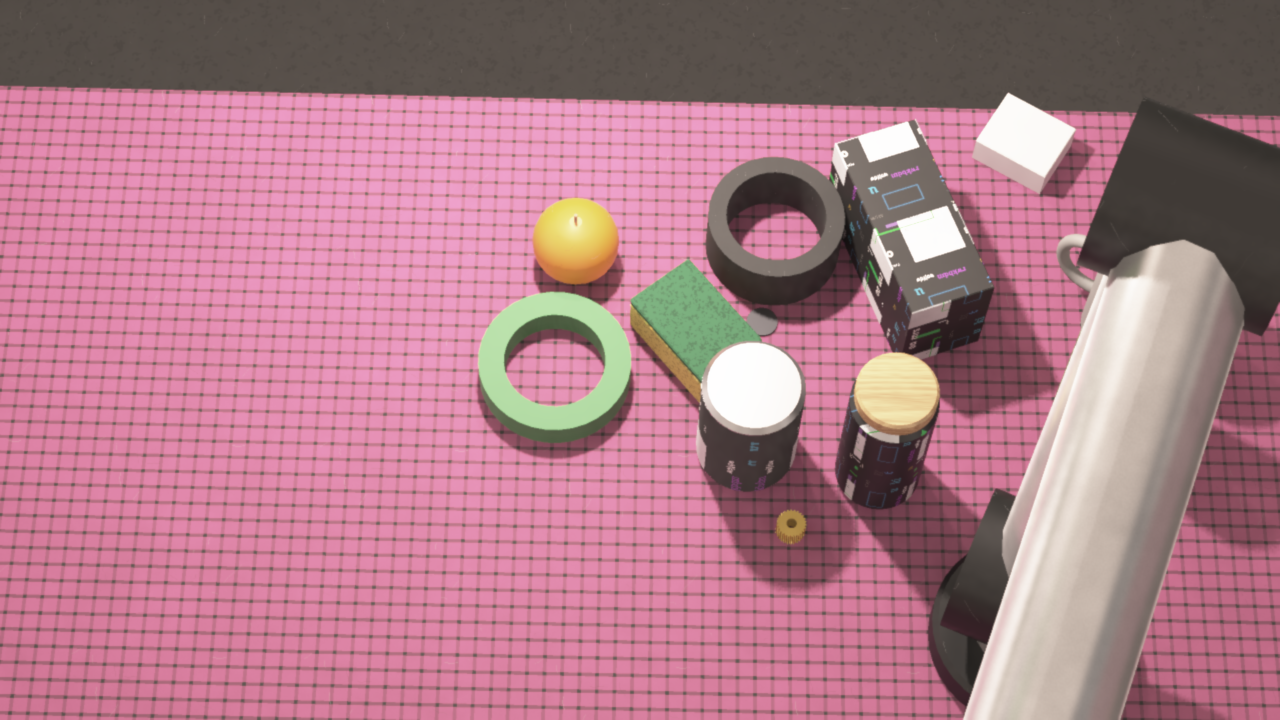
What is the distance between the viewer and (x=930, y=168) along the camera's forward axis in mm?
1945

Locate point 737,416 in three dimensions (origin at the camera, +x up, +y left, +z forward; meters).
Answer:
(-0.040, -0.068, 1.831)

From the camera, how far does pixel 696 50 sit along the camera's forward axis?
294.7 cm

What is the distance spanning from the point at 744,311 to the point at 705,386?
16.2 cm

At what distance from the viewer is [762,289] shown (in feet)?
6.468

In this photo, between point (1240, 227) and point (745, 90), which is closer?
point (1240, 227)

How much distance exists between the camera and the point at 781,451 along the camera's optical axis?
1.872 metres

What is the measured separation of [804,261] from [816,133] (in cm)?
14.9

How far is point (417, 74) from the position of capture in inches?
115.22

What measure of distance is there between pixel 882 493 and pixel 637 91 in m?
1.122

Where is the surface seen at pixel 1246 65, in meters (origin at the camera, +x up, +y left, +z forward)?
(0.333, -0.686, 2.953)

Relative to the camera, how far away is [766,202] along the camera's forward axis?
6.664 ft

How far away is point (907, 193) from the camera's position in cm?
193.5

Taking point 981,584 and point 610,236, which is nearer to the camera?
point 981,584

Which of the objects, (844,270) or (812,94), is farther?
(812,94)

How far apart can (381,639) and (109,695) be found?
19.5cm

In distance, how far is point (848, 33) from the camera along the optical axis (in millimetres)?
2961

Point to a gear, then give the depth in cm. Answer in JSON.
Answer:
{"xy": [790, 532], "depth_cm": 189.6}
